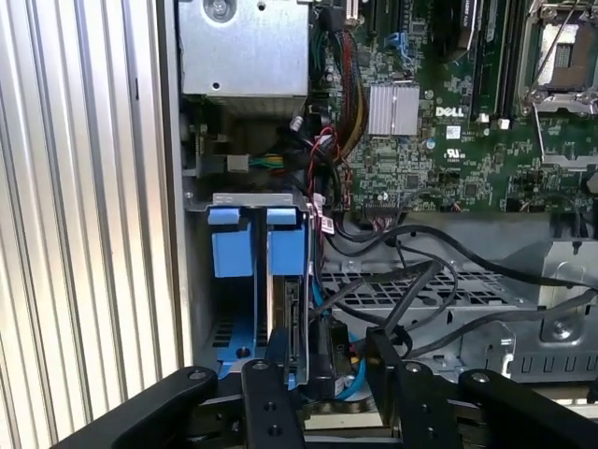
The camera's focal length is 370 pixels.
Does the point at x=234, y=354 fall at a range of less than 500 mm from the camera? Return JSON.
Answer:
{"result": true}
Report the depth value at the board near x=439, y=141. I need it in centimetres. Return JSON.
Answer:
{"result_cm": 34.0}
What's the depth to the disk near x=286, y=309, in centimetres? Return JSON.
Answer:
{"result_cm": 22.4}
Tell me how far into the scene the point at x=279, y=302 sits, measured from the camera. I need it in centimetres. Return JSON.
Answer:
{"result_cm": 22.2}
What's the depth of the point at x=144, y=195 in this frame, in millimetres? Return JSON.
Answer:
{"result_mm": 351}
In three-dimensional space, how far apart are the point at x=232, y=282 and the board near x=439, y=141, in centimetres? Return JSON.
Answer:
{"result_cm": 23.5}
